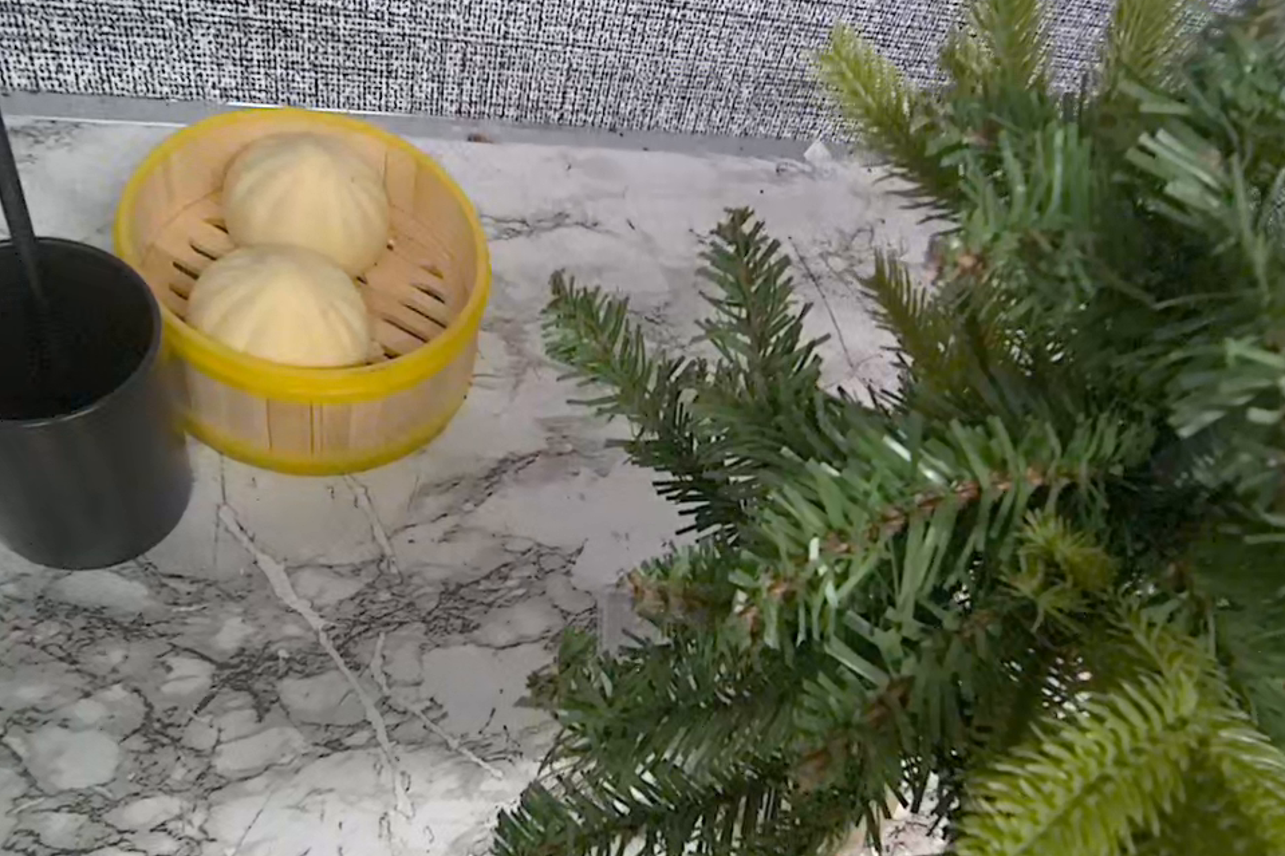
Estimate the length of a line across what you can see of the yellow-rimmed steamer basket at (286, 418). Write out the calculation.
Real size ≈ 17.2 cm
Opposite edges: (247, 110), (387, 459)
Apparent size = √((387 - 247)² + (459 - 110)²) = 376 px
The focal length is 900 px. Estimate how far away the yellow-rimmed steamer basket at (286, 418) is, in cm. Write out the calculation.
Distance = focal length × real size / apparent size = 900 × 17.2 / 376 = 41.2 cm
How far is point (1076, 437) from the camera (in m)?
0.200
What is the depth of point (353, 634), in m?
0.389
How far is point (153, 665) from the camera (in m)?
0.360
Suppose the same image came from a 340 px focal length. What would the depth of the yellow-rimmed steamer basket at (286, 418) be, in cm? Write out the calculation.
Distance = focal length × real size / apparent size = 340 × 17.2 / 376 = 15.6 cm
